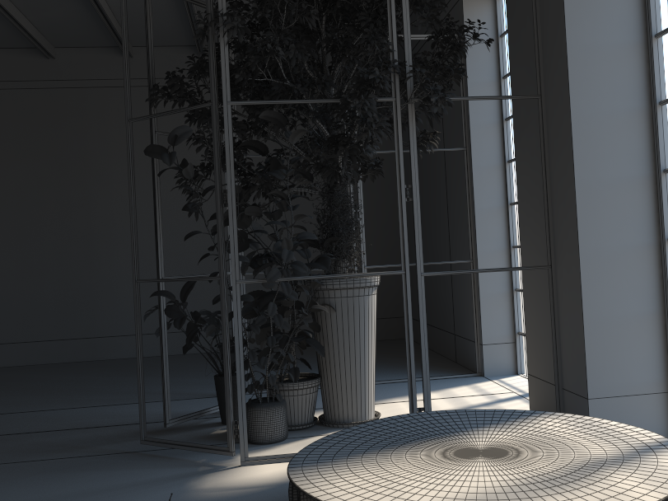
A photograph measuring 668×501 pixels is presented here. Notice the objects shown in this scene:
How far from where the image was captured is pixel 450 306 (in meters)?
8.25

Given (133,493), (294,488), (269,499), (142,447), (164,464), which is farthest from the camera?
(142,447)

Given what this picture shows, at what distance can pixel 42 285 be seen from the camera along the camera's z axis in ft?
33.1

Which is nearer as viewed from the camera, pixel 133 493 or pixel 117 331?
pixel 133 493

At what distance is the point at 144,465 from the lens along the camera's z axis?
4717 millimetres

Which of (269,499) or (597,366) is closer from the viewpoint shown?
(269,499)

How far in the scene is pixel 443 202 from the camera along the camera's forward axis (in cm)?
829

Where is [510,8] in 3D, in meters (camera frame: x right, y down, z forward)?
(1.30, -1.79, 5.32)

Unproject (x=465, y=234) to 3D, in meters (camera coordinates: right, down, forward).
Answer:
(1.36, -0.17, 7.48)

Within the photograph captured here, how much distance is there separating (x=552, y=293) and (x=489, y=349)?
2446 millimetres

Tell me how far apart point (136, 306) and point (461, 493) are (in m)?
2.99

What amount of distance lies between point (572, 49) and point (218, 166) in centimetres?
231

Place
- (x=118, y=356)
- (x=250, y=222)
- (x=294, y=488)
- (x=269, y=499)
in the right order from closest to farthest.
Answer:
(x=294, y=488)
(x=269, y=499)
(x=250, y=222)
(x=118, y=356)

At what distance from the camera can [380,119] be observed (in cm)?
464

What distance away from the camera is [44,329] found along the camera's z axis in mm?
10083

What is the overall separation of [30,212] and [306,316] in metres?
6.43

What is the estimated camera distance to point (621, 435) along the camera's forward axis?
3.33 metres

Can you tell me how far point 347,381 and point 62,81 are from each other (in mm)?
6943

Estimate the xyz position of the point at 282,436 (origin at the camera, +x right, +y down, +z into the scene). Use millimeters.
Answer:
(-356, 1280, 5079)

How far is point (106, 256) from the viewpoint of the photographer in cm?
1019

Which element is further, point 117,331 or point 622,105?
point 117,331

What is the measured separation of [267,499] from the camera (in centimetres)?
389

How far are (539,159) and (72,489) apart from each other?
3.59 meters
